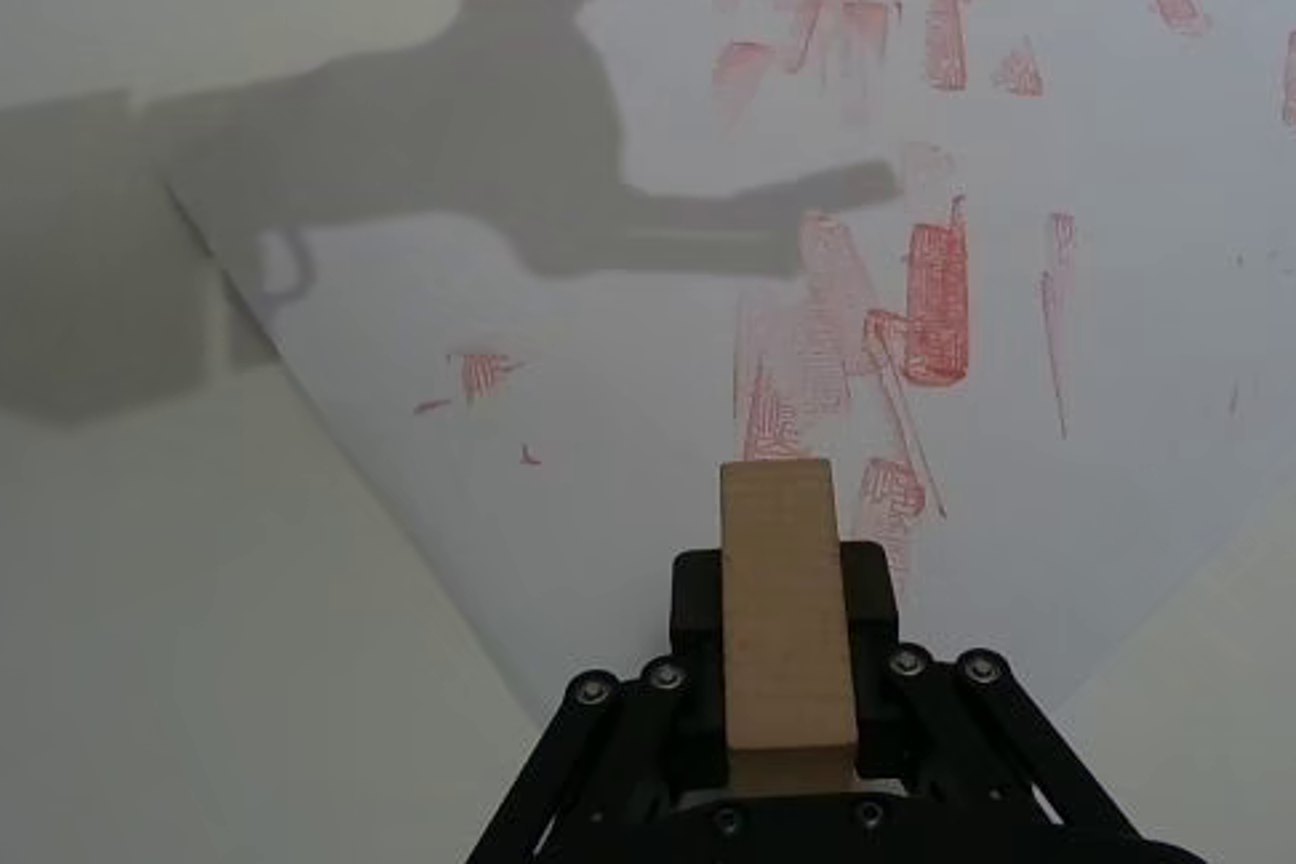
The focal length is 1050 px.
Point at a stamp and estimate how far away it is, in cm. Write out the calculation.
Location: (782, 590)
Endpoints: (721, 630), (849, 624)
Size in the image = √((849 − 721)² + (630 − 624)²) = 128 px
Actual size ≈ 1.8 cm
Depth = focal length × actual size / size in the image = 1050 × 1.8 / 128 = 14.8 cm
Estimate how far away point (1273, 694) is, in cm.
18.6
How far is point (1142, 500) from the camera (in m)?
0.206
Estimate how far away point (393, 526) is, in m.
0.198
